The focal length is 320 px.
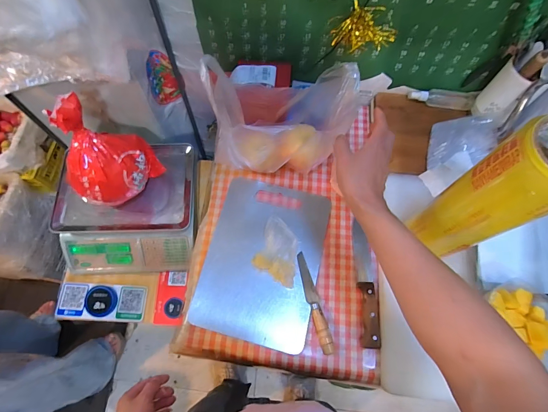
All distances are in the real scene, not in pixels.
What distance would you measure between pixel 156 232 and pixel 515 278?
754 mm

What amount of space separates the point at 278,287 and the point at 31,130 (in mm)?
1057

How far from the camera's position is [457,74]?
763mm

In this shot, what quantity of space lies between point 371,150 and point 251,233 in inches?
13.67

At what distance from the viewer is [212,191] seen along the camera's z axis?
0.744 meters

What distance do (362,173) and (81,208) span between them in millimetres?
690

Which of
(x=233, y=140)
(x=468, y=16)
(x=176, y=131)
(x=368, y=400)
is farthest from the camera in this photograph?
(x=368, y=400)

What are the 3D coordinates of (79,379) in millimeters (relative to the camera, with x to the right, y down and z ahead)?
(-663, 591, 1048)

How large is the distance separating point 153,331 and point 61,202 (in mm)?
874

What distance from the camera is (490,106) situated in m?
0.738

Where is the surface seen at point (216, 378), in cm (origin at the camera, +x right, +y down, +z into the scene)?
(-23.9, 70.5, 128.7)

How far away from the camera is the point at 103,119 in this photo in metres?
0.814

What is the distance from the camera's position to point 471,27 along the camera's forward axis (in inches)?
26.34

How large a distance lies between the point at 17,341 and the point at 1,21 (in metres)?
1.052

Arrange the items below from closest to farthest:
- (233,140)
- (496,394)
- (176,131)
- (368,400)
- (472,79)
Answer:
(496,394) < (233,140) < (472,79) < (176,131) < (368,400)

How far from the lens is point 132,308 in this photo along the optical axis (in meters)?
0.801

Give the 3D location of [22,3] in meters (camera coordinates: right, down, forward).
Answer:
(-0.334, -0.268, 0.406)

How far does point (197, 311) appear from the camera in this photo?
2.085 ft

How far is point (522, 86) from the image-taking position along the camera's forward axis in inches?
26.09

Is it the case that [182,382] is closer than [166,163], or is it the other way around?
[166,163]

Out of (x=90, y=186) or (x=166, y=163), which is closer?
(x=90, y=186)

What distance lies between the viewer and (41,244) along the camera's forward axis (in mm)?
1186

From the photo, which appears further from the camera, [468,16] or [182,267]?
[182,267]
